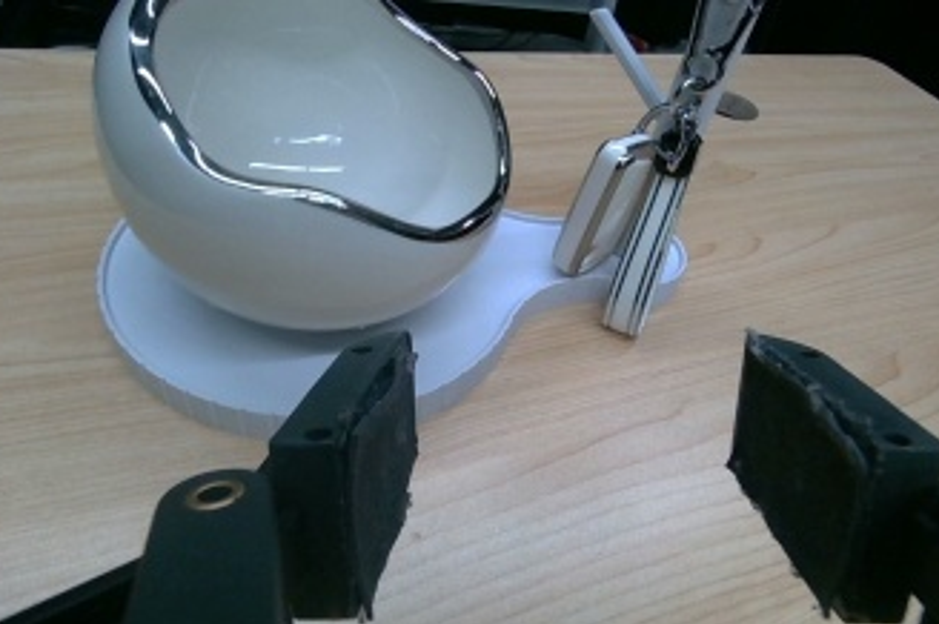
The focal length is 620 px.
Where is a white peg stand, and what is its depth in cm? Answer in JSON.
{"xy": [230, 367], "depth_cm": 22.0}
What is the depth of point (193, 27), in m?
0.214
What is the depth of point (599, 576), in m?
0.207
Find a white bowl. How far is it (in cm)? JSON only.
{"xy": [304, 138], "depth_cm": 25.3}
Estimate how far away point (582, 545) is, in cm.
21.3
